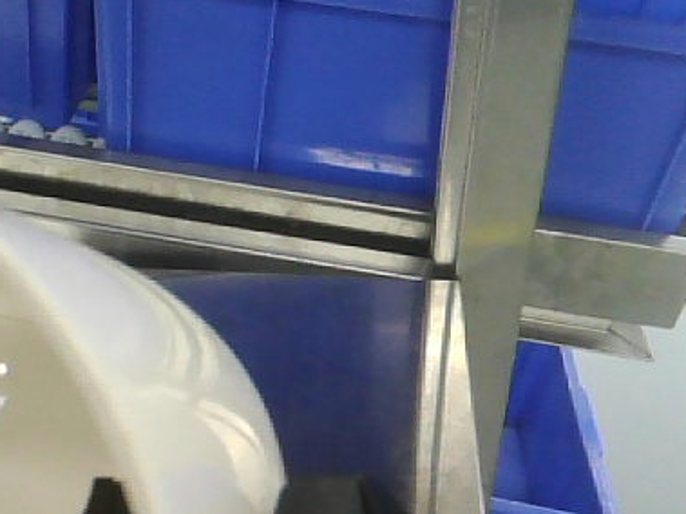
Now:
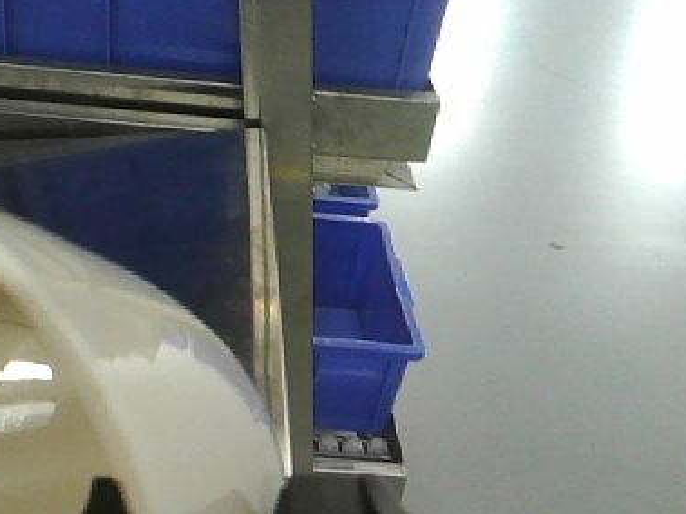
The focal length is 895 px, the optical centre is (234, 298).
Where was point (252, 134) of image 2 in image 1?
[439, 289]
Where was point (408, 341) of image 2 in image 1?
[596, 513]
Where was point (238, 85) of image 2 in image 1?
[427, 212]
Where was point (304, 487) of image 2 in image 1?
on the gripper
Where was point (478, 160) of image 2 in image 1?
hidden
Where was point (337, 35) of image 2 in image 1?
[569, 156]
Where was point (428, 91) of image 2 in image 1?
out of view
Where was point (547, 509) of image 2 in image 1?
out of view
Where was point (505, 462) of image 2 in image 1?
out of view
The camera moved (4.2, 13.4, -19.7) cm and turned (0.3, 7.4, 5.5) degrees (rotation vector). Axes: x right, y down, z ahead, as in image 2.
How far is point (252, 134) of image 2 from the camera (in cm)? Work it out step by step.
Match in image 1: (439, 289)
Lens distortion: small
Corrected for the turn = (439, 289) rotated by (-0.3, -7.4, -5.5) degrees = (319, 280)
Shift in y = 280 − 134 = 146 px
Pixels from centre = 280 − 298 = -18 px
Depth = (focal length × move down − pixels from centre × move ahead) / shift = (895 × 13.4 − (-18) × (-19.7)) / 146 = (11993 − 354.6) / 146 = 11638.4 / 146 = 79.7 cm
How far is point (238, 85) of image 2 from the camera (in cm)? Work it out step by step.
Match in image 1: (427, 212)
Lens distortion: small
Corrected for the turn = (427, 212) rotated by (-0.3, -7.4, -5.5) degrees = (300, 206)
Shift in y = 206 − 85 = 121 px
Pixels from centre = 206 − 298 = -92 px
Depth = (focal length × move down − pixels from centre × move ahead) / shift = (895 × 13.4 − (-92) × (-19.7)) / 121 = (11993 − 1812.4) / 121 = 10180.6 / 121 = 84.1 cm
